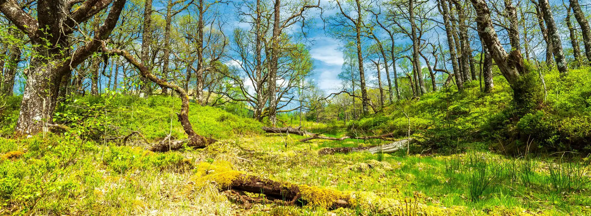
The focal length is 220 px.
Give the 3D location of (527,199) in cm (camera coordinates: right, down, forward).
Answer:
(291, 115, 279)

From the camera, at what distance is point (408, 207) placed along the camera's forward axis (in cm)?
243

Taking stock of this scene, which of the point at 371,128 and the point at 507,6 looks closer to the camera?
the point at 507,6

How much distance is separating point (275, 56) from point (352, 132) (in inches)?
286

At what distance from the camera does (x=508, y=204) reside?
262 centimetres

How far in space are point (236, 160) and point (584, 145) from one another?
7966mm

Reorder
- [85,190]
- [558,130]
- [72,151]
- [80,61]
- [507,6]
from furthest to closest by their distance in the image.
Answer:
1. [507,6]
2. [80,61]
3. [558,130]
4. [72,151]
5. [85,190]

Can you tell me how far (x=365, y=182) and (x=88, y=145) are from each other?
18.7ft

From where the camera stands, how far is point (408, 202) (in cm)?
270

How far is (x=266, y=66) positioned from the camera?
2386cm

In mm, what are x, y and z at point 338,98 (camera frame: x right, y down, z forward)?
(9433, -2145, 49188)

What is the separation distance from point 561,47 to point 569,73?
14.1ft

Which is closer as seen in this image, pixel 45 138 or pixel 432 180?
pixel 432 180

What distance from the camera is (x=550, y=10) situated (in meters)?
10.5

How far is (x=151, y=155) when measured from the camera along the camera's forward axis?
438 cm

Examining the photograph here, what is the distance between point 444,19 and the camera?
1473cm

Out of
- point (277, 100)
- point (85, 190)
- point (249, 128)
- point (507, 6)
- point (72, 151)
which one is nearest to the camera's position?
point (85, 190)

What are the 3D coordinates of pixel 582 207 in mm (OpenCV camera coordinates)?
(3320, 1147, 2568)

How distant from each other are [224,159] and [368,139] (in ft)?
23.1

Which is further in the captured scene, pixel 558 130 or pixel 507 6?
pixel 507 6

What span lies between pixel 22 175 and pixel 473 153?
8025mm

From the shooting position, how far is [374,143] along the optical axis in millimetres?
8703

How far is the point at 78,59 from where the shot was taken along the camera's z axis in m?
6.30
